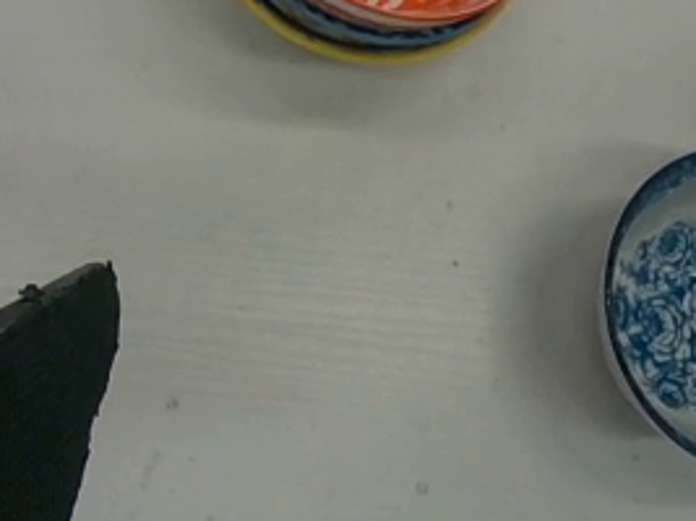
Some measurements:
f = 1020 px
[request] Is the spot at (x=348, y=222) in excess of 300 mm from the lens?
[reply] yes
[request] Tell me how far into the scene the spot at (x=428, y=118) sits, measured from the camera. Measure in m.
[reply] approximately 0.401 m
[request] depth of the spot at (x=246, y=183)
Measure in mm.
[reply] approximately 381 mm
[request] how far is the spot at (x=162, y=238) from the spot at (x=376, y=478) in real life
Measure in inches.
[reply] approximately 4.5 in
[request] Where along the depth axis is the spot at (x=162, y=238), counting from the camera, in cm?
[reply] approximately 37.1 cm
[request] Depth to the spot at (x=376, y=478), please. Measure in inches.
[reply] approximately 14.5 in
